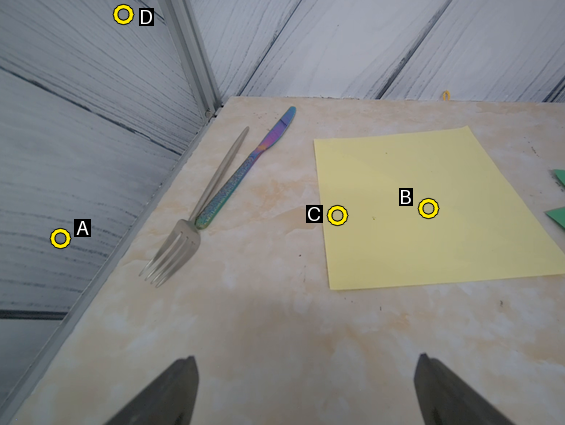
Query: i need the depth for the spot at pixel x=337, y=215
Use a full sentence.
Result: Seen from the camera, the spot at pixel x=337, y=215 lies at a depth of 22.2 cm.
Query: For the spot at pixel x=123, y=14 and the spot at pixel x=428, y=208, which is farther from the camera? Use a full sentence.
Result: When the spot at pixel x=123, y=14 and the spot at pixel x=428, y=208 are compared by camera distance, the farther is the spot at pixel x=123, y=14.
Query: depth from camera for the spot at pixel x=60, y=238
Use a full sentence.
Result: The distance from the camera to the spot at pixel x=60, y=238 is 24.4 cm.
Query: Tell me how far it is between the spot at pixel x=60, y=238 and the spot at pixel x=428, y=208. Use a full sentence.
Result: From the spot at pixel x=60, y=238 to the spot at pixel x=428, y=208 it is 34.8 cm.
